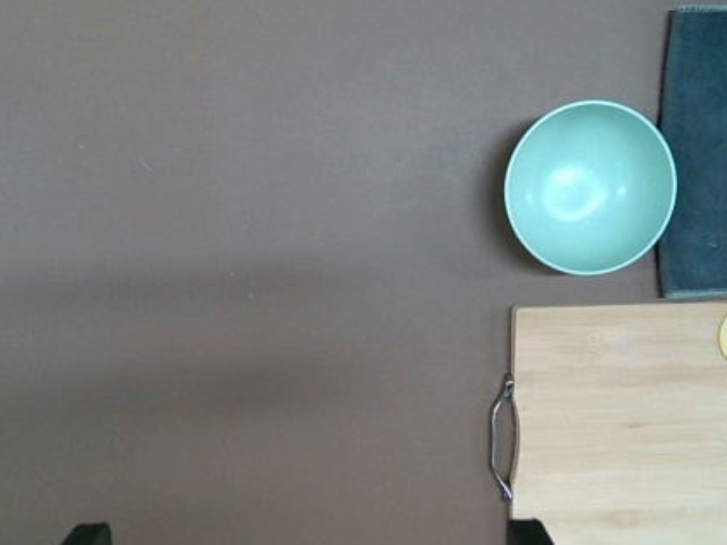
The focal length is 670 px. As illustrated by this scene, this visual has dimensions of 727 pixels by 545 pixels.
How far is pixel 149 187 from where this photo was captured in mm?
563

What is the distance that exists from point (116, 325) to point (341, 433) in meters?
0.22

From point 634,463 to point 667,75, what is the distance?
1.092 ft

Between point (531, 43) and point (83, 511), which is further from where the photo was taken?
point (83, 511)

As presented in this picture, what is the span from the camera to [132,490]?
59.1 centimetres

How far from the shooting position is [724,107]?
0.56 metres

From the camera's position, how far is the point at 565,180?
55.8 centimetres

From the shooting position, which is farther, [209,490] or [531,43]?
[209,490]

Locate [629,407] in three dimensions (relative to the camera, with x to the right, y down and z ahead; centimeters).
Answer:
(23.1, 11.8, 57.8)

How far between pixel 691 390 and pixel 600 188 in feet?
0.64

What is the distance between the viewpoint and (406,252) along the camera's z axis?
572 millimetres

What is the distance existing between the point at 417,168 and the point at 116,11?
27.8cm

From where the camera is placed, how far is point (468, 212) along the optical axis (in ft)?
1.87

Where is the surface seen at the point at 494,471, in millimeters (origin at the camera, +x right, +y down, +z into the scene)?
(116, 177, 588)

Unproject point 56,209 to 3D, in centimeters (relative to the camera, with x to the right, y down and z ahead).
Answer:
(-26.1, -5.3, 56.4)

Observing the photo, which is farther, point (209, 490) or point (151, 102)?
point (209, 490)

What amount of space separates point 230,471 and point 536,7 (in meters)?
0.47

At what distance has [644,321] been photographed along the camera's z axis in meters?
0.57

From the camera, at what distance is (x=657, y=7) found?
1.817ft

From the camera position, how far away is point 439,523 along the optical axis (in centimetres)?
59.7

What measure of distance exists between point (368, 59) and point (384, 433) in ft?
1.05
